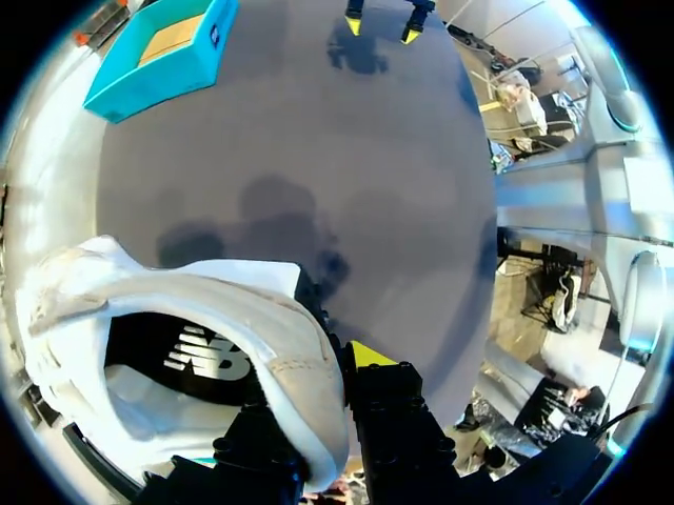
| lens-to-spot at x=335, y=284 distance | 40 centimeters |
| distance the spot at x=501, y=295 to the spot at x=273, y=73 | 201 centimeters |
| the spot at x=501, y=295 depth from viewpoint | 146 centimeters |
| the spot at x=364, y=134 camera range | 37 centimeters |
